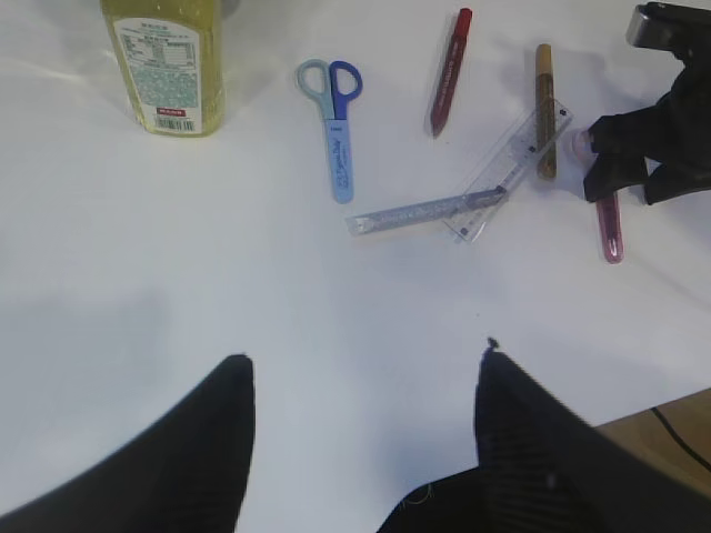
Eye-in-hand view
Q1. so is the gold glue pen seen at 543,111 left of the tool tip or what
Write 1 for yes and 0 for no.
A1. 0

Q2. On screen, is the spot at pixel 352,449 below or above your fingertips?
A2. below

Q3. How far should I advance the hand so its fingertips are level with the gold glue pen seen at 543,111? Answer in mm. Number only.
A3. 379

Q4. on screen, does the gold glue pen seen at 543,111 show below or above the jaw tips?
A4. above

